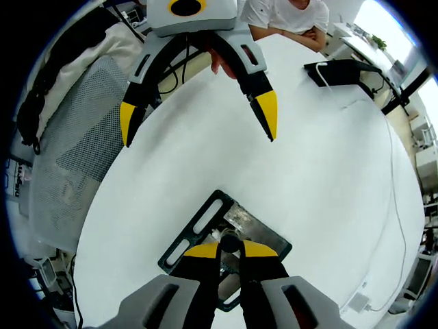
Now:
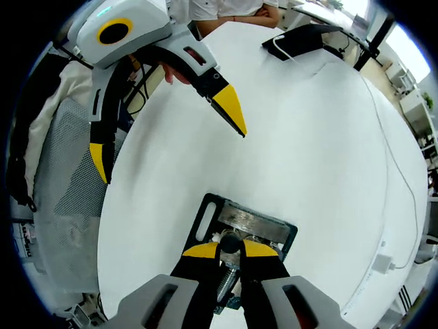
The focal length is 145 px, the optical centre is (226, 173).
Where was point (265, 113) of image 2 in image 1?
[292, 130]
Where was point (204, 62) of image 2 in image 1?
[257, 63]
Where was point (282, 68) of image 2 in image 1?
[317, 94]
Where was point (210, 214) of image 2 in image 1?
[214, 211]
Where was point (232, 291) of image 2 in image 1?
hidden
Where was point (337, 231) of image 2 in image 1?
[326, 259]
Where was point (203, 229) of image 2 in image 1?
[203, 223]
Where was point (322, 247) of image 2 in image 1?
[309, 271]
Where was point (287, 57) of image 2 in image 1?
[324, 85]
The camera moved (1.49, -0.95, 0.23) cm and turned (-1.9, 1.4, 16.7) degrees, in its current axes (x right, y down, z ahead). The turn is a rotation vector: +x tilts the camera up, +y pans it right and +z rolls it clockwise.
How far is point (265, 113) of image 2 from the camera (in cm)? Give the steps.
In image 1: (292, 130)
Lens distortion: too large to triangulate
Estimated depth ≈ 20.9 cm
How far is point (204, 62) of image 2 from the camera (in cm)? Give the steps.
In image 1: (257, 63)
Lens distortion: too large to triangulate
Estimated depth ≈ 9.9 cm
